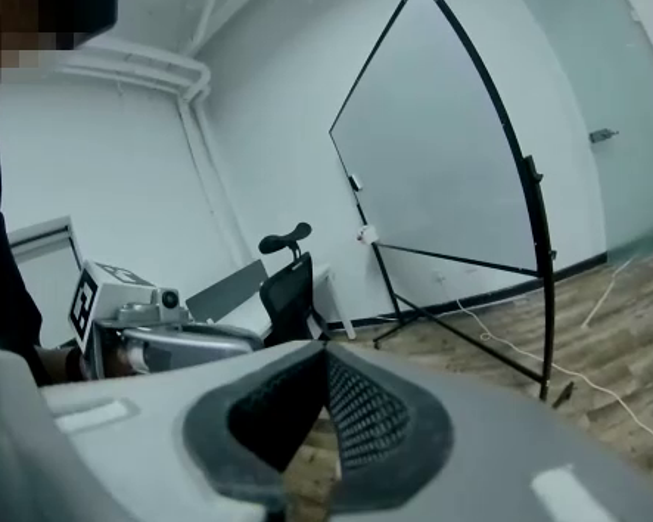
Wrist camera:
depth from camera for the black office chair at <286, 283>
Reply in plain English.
Approximately 4.0 ft.
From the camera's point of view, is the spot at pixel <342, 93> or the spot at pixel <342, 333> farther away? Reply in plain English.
The spot at pixel <342, 333> sits farther back.
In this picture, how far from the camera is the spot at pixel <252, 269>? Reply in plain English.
6.2 ft from the camera.
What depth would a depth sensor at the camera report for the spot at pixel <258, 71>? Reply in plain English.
I'd say 5.3 ft.
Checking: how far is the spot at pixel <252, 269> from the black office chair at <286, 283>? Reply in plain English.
Roughly 2.6 ft in a straight line.
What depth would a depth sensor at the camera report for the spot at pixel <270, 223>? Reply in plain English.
6.9 ft, roughly.
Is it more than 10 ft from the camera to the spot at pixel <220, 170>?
No.
